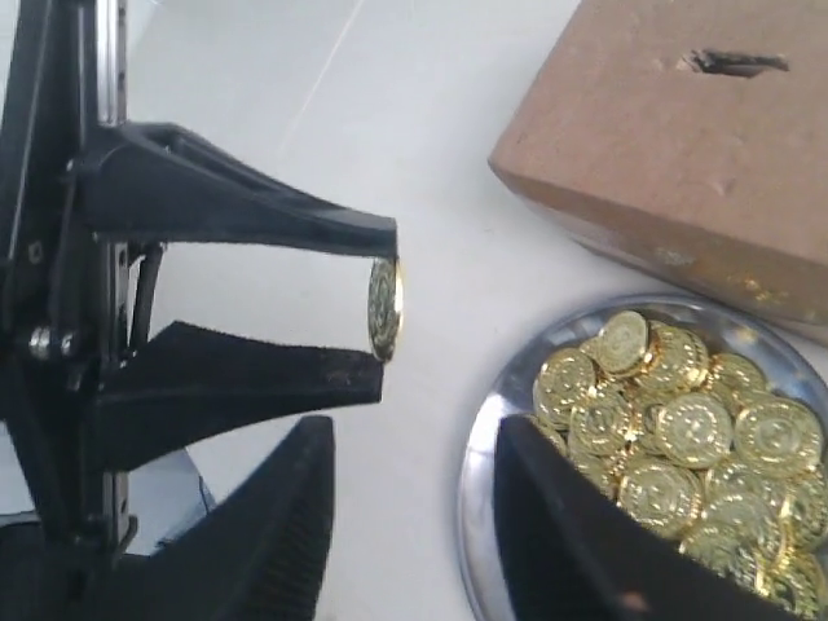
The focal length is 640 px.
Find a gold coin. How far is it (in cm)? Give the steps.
Pixel: (778, 439)
Edges: (779, 397), (779, 476)
Size in the image = 476 - 397 = 79 px
Real size ≈ 3.2 cm
Depth = focal length * real size / size in the image = 640 * 3.2 / 79 = 25.9 cm
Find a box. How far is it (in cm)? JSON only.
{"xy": [668, 130], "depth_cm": 25.6}
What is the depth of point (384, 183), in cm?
59.7
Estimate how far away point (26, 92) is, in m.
0.141
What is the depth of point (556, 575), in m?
0.081
